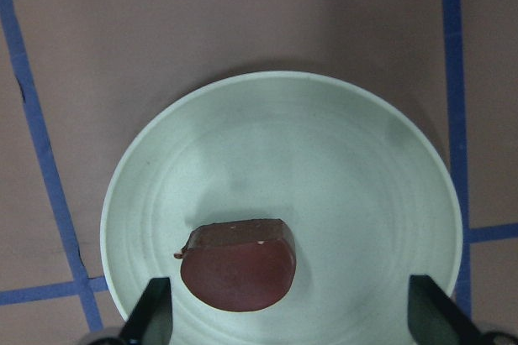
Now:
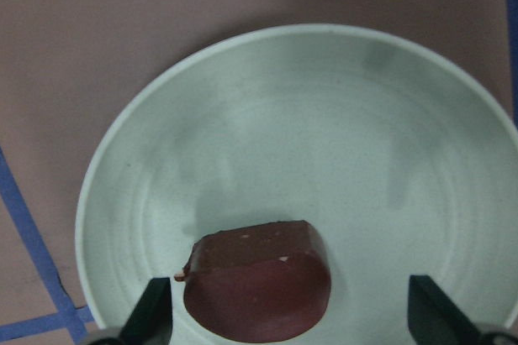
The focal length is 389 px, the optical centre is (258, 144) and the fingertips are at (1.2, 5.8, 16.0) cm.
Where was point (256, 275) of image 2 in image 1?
[239, 253]
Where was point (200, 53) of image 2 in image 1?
[213, 84]
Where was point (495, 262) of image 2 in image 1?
[430, 268]
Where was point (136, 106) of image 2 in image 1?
[161, 118]
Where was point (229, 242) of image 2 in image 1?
[219, 230]
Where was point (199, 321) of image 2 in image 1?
[191, 288]
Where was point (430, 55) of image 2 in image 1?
[379, 101]
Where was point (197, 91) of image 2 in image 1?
[207, 112]
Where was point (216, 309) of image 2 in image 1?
[205, 279]
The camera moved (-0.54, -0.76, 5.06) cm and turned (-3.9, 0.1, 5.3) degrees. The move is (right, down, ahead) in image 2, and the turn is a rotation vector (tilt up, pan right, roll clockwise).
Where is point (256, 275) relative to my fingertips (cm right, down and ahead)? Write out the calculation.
Same point in image 1: (239, 253)
Lens distortion: small
With the camera's turn undone = (239, 253) rotated by (3.9, -0.1, -5.3) degrees = (247, 226)
Disparity in y = 226 − 275 = -49 px
Pixels from centre = 226 − 144 = 82 px
Depth = (focal length × move down − pixels from centre × move ahead) / disparity = (389 × (-0.76) − 82 × 5.06) / (-49) = (-295.64 − 414.92) / (-49) = -710.56 / (-49) = 14.5 cm
Right of the camera = (x − centre x) × depth / focal length = (256 − 258) × 14.5 / 389 = -0.1 cm
Down from the camera = (y − centre y) × depth / focal length = (275 − 144) × 14.5 / 389 = 4.9 cm
Offset = (right, down, depth) − fingertips = (-0.1, 4.9, 14.5) − (1.2, 5.8, 16.0) = (-1.3, -0.9, -1.5) cm
Between the fingers? maybe
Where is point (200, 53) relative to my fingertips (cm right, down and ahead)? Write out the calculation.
Same point in image 1: (213, 84)
Lens distortion: small
With the camera's turn undone = (213, 84) rotated by (3.9, -0.1, -5.3) degrees = (205, 61)
Disparity in y = 61 − 53 = 8 px, too small to triangulate
Estimated depth ≈ 14.1 cm
Right of the camera = (x − centre x) × depth / focal length = (200 − 258) × 14.1 / 389 = -2.1 cm
Down from the camera = (y − centre y) × depth / focal length = (53 − 144) × 14.1 / 389 = -3.3 cm
Offset = (right, down, depth) − fingertips = (-2.1, -3.3, 14.1) − (1.2, 5.8, 16.0) = (-3.3, -9.1, -1.9) cm
Between the fingers? no
